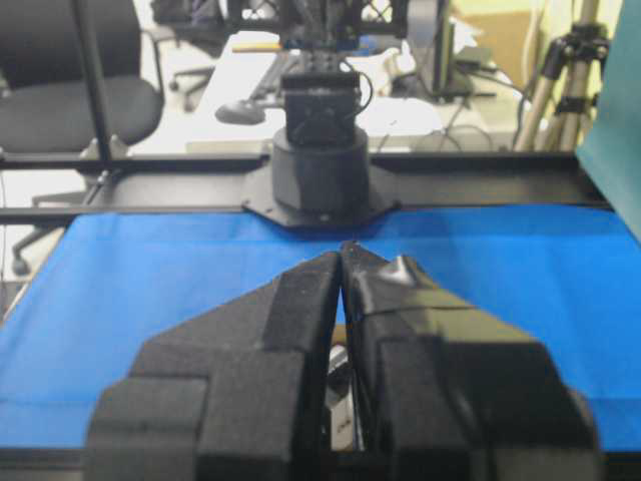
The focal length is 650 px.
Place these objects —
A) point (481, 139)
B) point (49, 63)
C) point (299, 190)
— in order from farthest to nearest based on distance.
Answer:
point (49, 63) → point (481, 139) → point (299, 190)

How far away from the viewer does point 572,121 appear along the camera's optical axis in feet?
3.523

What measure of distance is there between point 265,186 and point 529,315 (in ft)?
1.229

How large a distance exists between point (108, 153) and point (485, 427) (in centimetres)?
91.0

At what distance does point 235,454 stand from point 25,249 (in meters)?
2.095

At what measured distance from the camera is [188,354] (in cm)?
8.6

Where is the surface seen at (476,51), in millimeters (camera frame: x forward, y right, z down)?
(1433, 352, -436)

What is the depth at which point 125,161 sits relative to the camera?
924mm

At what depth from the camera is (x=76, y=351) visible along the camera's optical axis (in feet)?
1.941

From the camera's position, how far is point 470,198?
2.776ft

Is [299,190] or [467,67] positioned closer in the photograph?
[299,190]

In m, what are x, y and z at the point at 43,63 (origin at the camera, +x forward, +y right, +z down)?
(1.982, -0.833, -0.567)

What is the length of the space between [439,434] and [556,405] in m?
0.014

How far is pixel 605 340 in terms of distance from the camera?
597mm

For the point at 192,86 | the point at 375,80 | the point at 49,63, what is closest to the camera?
the point at 375,80

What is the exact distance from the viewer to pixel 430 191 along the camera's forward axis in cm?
86.4

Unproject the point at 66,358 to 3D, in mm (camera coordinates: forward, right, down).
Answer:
(584, -224, 97)

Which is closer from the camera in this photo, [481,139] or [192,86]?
[481,139]

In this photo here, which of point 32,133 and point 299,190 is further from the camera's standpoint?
point 32,133

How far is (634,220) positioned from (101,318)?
60.3cm

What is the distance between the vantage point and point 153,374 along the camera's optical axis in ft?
0.265

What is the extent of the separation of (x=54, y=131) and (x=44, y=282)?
3.773 ft

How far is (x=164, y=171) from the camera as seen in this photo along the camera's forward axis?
36.45 inches
